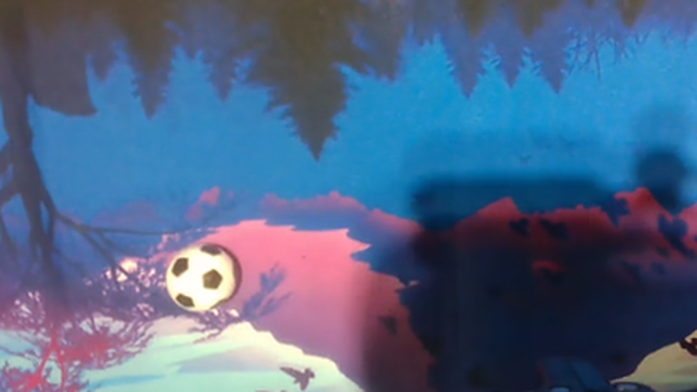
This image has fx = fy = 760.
### How much is the width of the soccer ball seen at (204, 268)?
Approximately 0.037 meters

